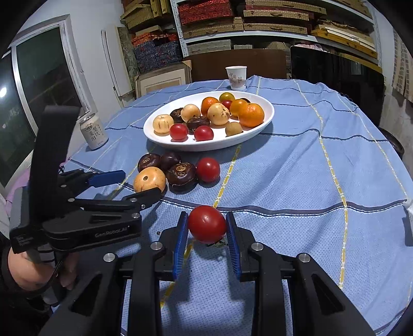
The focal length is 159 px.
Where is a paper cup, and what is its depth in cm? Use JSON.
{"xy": [236, 78], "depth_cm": 45.0}
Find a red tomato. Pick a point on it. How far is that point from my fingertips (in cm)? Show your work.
Where the fingertips would meet: at (209, 219), depth ≈ 12.9 cm
Red tomato: at (207, 169), depth ≈ 18.7 cm
Ahead = object depth - fingertip depth = 18.7 - 12.9 = 5.8 cm
Right of the fingertips ≈ 0.0 cm
Down from the fingertips ≈ -4.4 cm
Distance = √(ahead² + right² + down²) = √(5.8² + 0.0² + (-4.4)²) = 7.3 cm
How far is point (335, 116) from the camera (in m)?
0.275
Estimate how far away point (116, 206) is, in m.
0.115
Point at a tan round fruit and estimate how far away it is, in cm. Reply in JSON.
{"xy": [150, 180], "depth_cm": 18.5}
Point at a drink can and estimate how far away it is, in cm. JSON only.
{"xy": [93, 131], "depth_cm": 32.7}
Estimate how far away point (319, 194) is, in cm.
15.6
